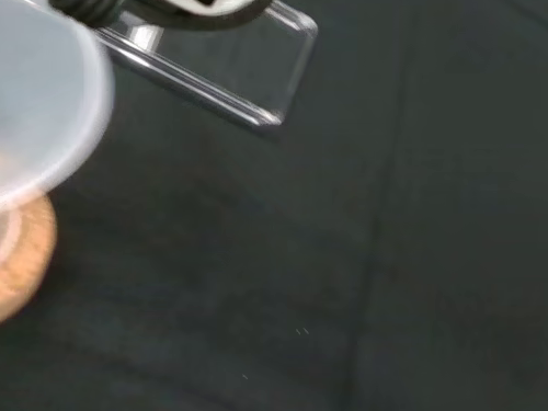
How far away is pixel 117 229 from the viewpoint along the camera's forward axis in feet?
1.107

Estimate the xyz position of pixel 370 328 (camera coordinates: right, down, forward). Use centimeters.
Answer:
(5.4, 6.9, 37.3)

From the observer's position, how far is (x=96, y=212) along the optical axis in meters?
0.337

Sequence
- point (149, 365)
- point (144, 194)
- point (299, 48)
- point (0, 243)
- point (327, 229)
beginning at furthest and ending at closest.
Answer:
1. point (299, 48)
2. point (327, 229)
3. point (144, 194)
4. point (149, 365)
5. point (0, 243)

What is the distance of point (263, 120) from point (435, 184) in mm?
125

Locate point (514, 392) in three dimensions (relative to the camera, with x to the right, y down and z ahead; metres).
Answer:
(0.141, 0.110, 0.394)

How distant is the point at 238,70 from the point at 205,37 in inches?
1.11

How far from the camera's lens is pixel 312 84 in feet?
1.421

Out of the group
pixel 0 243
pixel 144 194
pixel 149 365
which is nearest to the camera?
pixel 0 243

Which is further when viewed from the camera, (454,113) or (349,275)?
(454,113)

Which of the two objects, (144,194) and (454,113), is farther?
(454,113)

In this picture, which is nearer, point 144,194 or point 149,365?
point 149,365

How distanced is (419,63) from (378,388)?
0.797 feet

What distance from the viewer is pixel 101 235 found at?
1.091 ft

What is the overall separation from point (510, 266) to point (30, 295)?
294 mm

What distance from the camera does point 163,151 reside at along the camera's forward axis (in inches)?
14.44

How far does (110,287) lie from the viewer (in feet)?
1.061

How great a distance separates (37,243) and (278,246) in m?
0.132

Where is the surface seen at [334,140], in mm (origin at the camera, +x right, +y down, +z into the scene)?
(38, -41, 420)

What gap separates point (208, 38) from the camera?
1.350 ft

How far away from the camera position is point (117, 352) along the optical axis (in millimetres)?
312

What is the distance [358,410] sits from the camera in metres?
0.349

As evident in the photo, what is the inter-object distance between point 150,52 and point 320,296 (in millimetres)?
171
